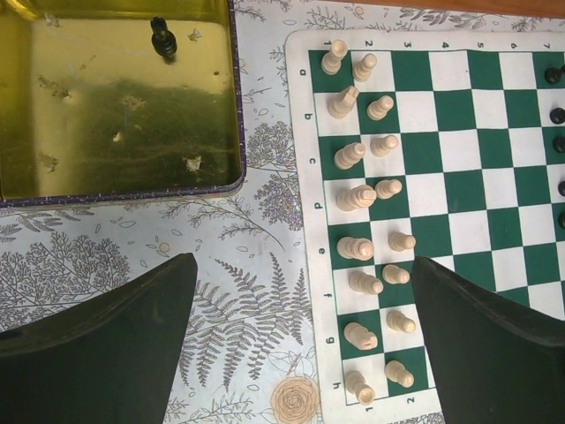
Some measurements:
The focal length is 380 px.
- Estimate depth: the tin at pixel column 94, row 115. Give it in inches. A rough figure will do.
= 12
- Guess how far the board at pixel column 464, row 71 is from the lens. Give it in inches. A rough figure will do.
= 13
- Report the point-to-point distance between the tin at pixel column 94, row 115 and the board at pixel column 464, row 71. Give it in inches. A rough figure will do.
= 12
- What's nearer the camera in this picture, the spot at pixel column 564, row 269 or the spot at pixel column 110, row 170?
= spot at pixel column 110, row 170
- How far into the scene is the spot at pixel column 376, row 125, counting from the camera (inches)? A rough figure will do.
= 13
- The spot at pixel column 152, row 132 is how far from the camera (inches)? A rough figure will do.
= 12
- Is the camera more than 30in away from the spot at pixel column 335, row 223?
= No.
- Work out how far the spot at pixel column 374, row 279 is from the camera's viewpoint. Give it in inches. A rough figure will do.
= 11
